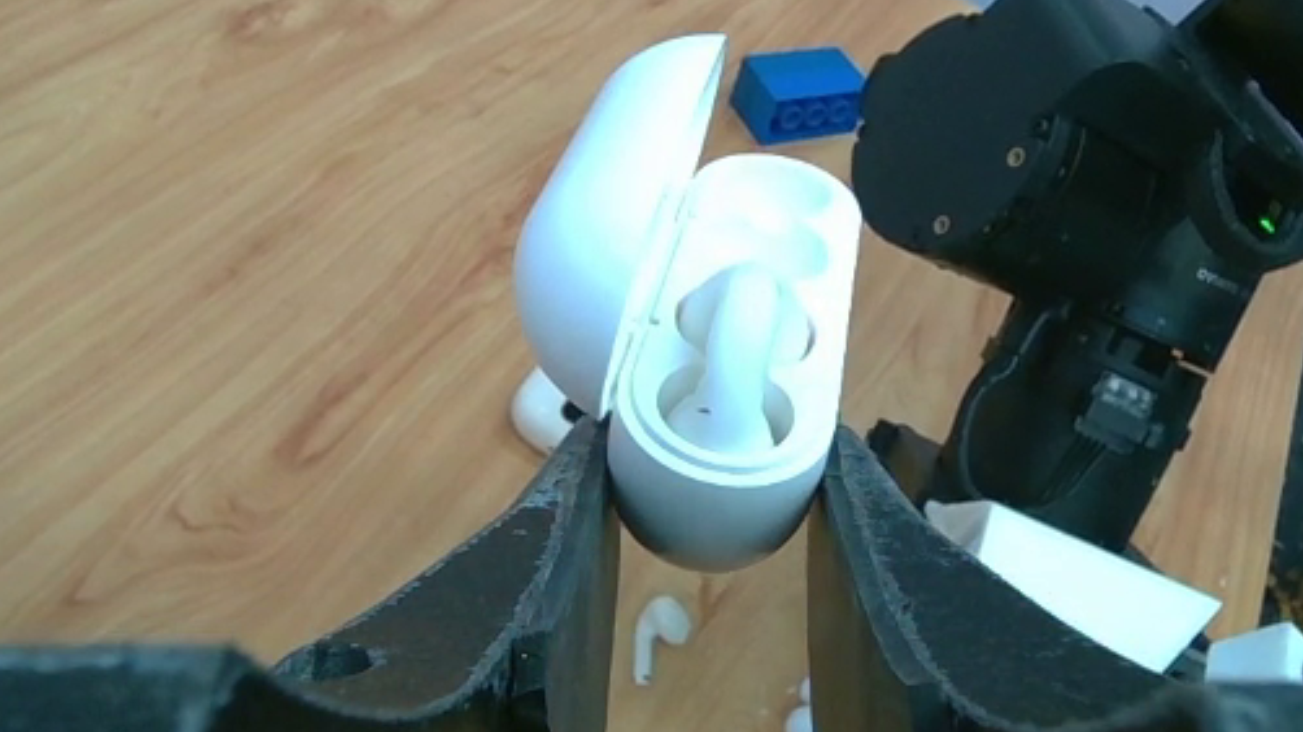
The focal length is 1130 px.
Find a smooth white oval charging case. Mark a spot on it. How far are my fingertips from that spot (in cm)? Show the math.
Where the fingertips would meet: pixel (718, 443), depth ≈ 14.9 cm
Smooth white oval charging case: pixel (642, 224), depth ≈ 11.9 cm
Ahead = object depth − fingertip depth = 11.9 − 14.9 = -3.0 cm
Right of the fingertips ≈ -0.8 cm
Down from the fingertips ≈ -2.7 cm
Total distance = √(ahead² + right² + down²) = √((-3.0)² + (-0.8)² + (-2.7)²) = 4.1 cm
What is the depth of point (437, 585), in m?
0.092
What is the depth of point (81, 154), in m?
0.483
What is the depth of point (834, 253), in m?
0.140
